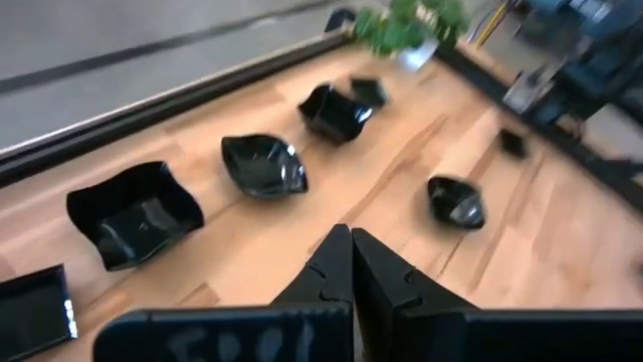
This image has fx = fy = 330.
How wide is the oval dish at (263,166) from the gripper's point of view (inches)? 2.9 inches.
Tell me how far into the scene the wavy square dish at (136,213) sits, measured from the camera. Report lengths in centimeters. 28.0 centimeters.
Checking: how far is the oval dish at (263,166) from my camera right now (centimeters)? 32.2 centimeters.
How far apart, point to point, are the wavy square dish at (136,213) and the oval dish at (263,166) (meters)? 0.119 meters.
